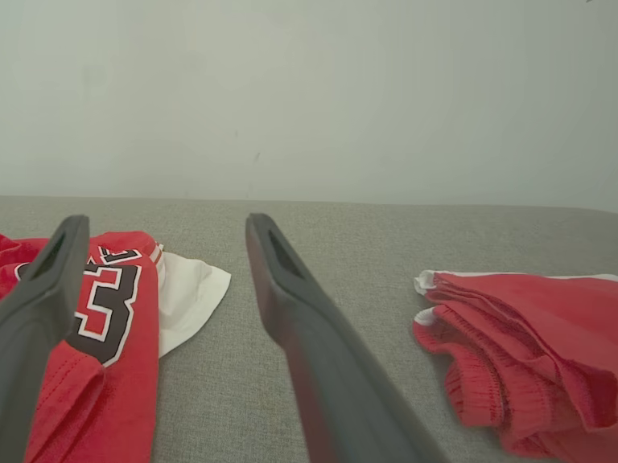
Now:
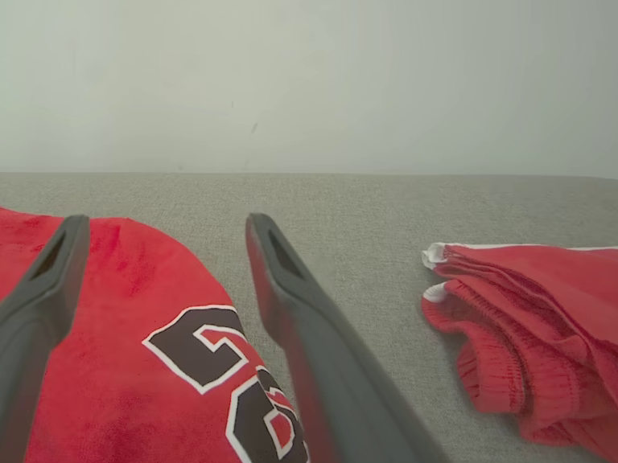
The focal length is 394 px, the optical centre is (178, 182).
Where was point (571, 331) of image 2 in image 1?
[542, 352]
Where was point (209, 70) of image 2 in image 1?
[215, 102]
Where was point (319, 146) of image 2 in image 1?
[319, 175]
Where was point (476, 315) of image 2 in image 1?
[461, 337]
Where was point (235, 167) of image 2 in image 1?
[238, 194]
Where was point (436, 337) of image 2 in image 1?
[426, 357]
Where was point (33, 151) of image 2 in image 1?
[44, 175]
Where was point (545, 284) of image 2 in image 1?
[521, 309]
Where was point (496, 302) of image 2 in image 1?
[478, 325]
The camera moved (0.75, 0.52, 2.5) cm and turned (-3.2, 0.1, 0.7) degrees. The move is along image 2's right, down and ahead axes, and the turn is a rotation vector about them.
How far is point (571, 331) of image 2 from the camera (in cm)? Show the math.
Match in image 1: (542, 352)
Lens distortion: too large to triangulate
Depth by eye ≈ 15.7 cm
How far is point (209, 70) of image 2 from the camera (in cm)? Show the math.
Match in image 1: (215, 102)
Lens distortion: small
Corrected for the turn = (215, 102) rotated by (3.2, -0.1, -0.7) degrees = (214, 78)
Parallax in y = 78 - 70 = 8 px, too small to triangulate
Depth by eye ≈ 53.4 cm
